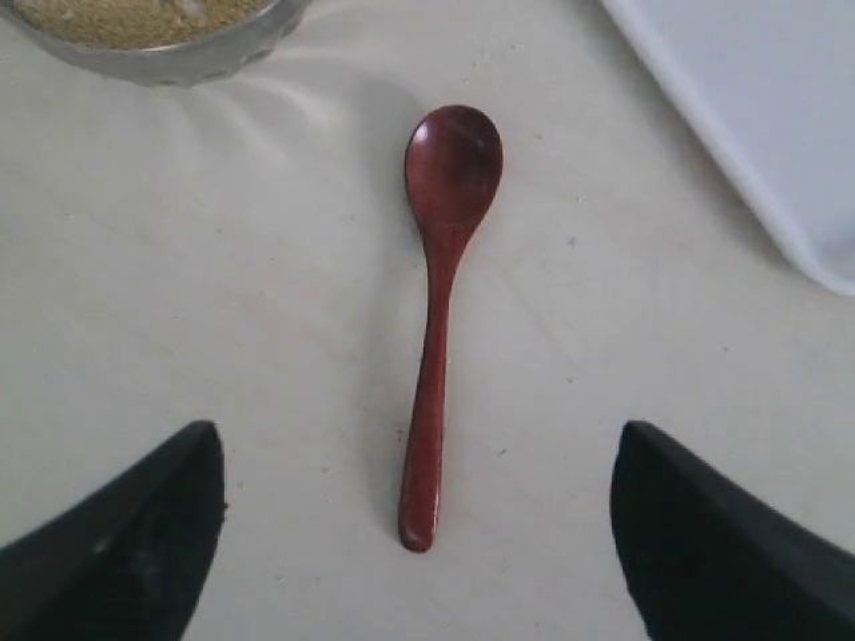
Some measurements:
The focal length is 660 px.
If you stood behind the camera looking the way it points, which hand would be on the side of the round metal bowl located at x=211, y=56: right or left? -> Left.
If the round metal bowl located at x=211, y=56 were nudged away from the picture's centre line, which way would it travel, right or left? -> Left.
